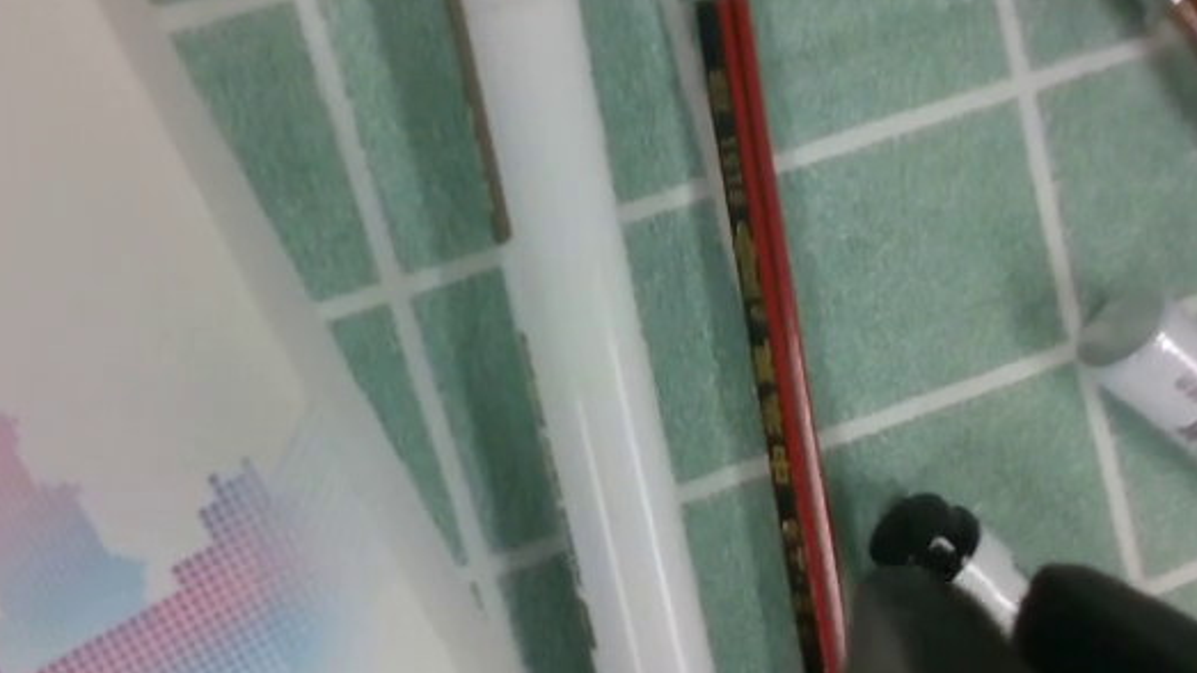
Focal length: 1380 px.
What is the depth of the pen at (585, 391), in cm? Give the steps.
True span: about 1.4 cm
Edges: (537, 401), (654, 378)
Apparent span = sqrt((654 - 537)^2 + (401 - 378)^2) = 119 px
Distance = focal length * true span / apparent span = 1380 * 1.4 / 119 = 16.2 cm
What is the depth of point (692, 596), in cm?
17.0
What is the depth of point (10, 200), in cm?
14.4
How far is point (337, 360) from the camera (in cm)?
16.4
